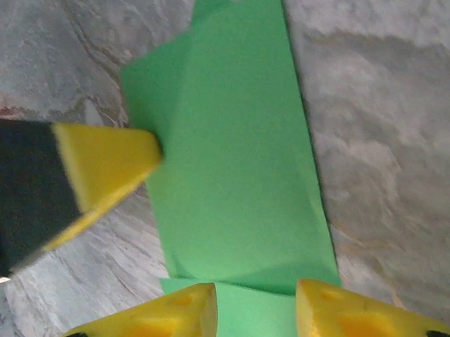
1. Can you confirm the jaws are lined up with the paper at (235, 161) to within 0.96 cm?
no
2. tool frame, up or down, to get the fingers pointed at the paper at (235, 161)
up
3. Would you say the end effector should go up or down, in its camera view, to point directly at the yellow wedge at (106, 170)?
up
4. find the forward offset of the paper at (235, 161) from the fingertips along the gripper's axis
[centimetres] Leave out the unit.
4.5
